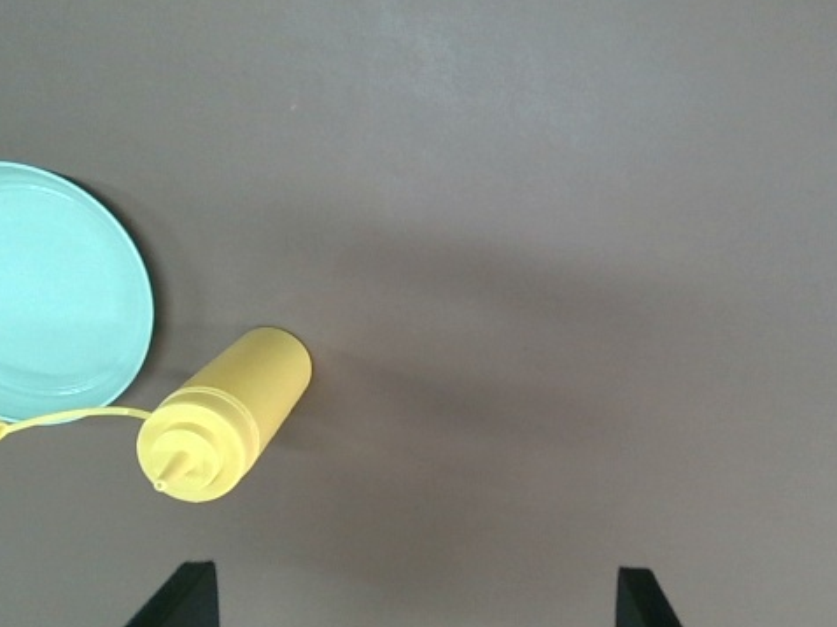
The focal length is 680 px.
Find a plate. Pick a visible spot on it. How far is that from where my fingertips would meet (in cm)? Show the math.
Where the fingertips would meet: at (423, 580), depth ≈ 16.4 cm
Plate: at (27, 279), depth ≈ 51.1 cm
Forward = object depth - fingertip depth = 51.1 - 16.4 = 34.7 cm
Right of the fingertips ≈ -32.5 cm
Down from the fingertips ≈ -10.1 cm
Straight-line distance = sqrt(forward^2 + right^2 + down^2) = sqrt(34.7^2 + (-32.5)^2 + (-10.1)^2) = 48.6 cm
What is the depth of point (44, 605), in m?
0.595
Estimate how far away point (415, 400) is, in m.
0.544
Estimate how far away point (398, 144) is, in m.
0.491
